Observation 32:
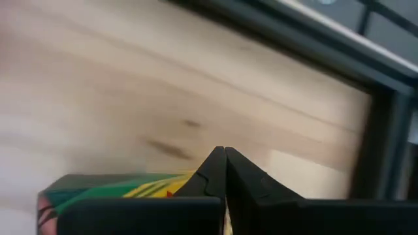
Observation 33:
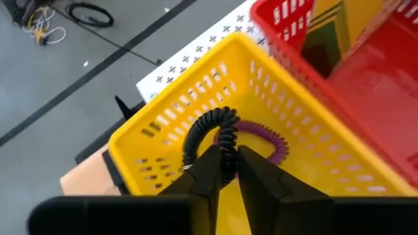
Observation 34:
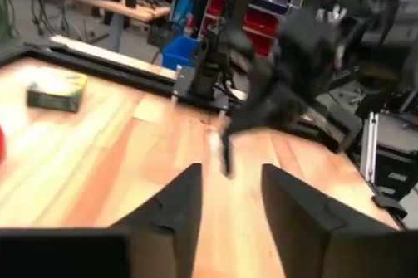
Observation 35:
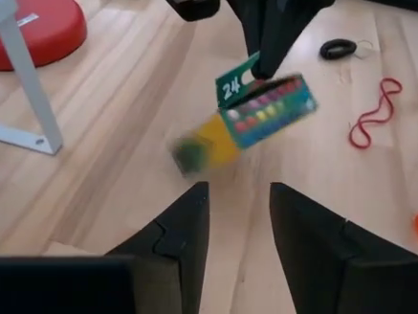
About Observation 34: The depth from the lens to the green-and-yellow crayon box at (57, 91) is 42.1 centimeters.
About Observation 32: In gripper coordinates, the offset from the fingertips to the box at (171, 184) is 2.7 centimeters to the left, 0.6 centimeters down and 1.6 centimeters back.
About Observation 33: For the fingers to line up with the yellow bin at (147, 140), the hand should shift 5.6 centimeters to the left.
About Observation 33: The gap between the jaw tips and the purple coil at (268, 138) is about 6.3 centimeters.
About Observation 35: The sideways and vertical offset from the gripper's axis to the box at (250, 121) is 1.1 centimeters to the right and 0.6 centimeters up.
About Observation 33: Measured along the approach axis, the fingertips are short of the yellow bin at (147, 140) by 4.2 centimeters.
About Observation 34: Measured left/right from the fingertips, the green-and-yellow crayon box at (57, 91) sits 25.0 centimeters to the left.
